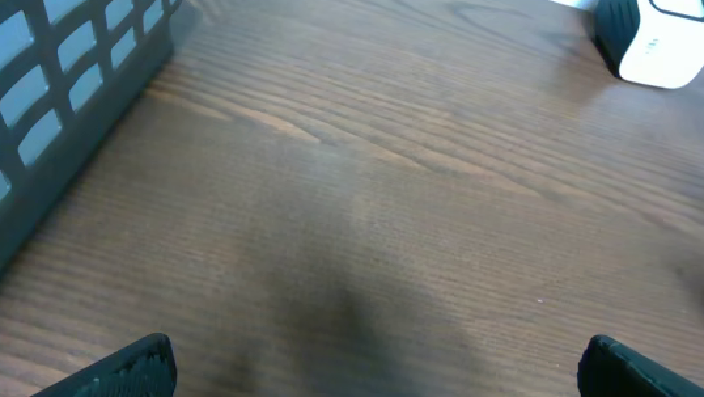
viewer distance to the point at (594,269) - 25.9 centimetres
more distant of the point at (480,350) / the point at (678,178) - The point at (678,178)
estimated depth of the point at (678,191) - 32.2 centimetres
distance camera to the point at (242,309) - 20.6 centimetres
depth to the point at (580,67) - 41.7 centimetres
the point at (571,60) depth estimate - 42.1 centimetres
